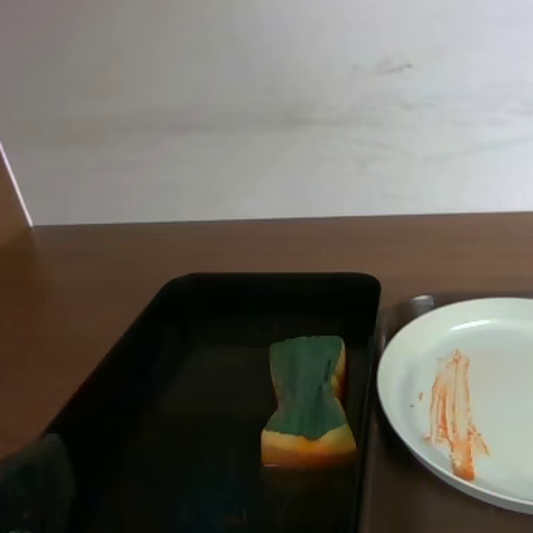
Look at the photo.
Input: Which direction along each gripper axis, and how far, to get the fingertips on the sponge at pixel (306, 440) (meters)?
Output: 0.009 left / 0.136 down / 0.148 forward
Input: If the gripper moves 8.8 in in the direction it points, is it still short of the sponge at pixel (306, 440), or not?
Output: no
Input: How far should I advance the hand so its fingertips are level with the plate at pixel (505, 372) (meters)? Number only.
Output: 0.219
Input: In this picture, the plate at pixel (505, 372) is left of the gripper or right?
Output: right
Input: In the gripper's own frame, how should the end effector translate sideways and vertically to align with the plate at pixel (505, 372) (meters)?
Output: 0.128 right / 0.141 down
